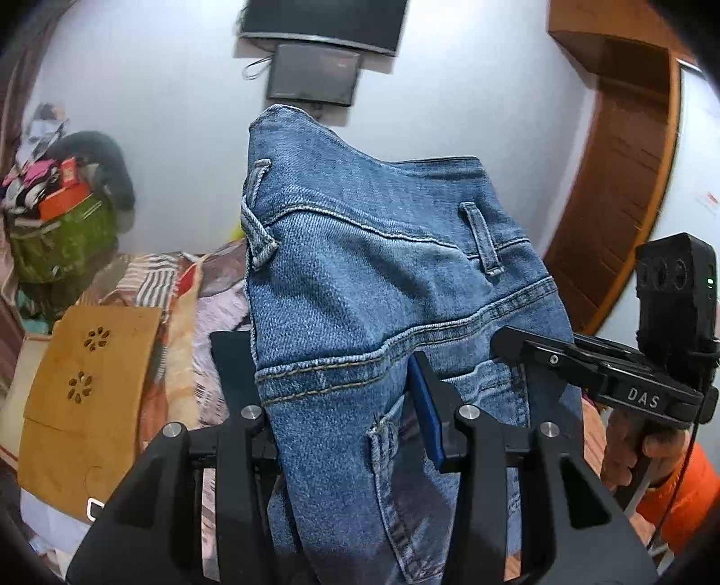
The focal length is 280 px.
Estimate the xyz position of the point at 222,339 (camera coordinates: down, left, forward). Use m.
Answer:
(0.083, 0.237, 0.429)

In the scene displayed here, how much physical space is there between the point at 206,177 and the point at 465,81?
1.498 metres

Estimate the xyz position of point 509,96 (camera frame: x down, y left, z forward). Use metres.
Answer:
(-1.228, -0.948, 1.242)

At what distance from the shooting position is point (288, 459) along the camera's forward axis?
0.217 ft

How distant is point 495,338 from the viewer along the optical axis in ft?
0.458

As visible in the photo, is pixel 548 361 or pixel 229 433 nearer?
pixel 229 433

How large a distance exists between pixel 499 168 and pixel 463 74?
69.0 cm

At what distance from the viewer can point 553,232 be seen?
6.570 feet

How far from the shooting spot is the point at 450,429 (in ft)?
0.238

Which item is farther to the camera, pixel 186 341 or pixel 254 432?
pixel 186 341

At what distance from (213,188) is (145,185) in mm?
399

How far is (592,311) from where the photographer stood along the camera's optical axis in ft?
4.839

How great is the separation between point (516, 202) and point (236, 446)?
7.302ft

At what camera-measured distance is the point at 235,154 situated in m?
1.121

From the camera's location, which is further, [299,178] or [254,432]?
[299,178]

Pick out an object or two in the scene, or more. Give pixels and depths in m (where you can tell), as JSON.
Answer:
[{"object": "wall screen", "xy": [315, 76], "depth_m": 0.946}, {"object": "wooden door", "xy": [621, 188]}]

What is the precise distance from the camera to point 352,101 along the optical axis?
1071 millimetres

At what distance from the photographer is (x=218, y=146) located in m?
1.069
